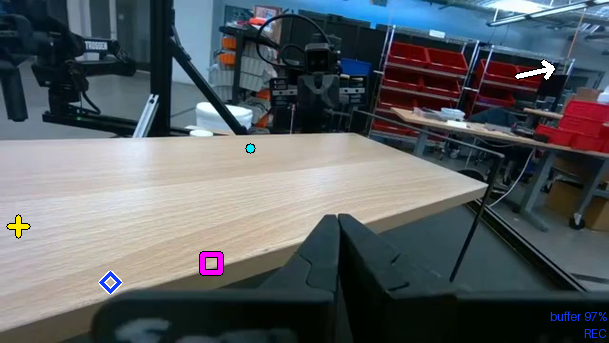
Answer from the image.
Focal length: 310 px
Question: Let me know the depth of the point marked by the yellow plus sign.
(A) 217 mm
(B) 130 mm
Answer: B

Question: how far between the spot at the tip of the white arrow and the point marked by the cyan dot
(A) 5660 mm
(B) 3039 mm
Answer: A

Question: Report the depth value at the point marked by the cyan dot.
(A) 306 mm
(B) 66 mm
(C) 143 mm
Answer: A

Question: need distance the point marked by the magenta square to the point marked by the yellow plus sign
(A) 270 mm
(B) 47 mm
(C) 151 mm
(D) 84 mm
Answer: D

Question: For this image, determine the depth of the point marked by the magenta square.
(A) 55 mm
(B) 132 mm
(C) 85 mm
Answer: B

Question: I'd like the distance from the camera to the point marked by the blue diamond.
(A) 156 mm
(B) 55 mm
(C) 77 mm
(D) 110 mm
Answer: D

